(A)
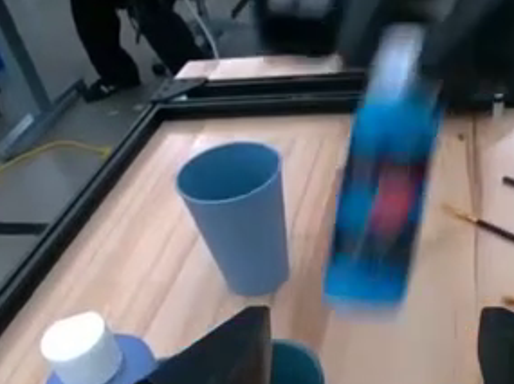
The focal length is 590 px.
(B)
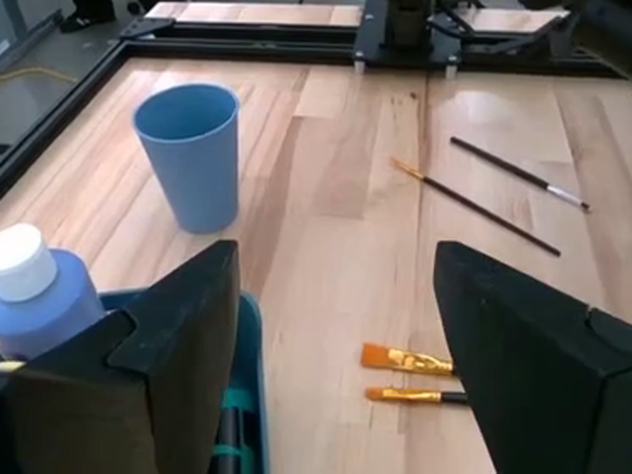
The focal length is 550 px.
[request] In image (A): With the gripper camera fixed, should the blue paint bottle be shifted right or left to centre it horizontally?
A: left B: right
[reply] A
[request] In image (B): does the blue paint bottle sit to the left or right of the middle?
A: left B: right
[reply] A
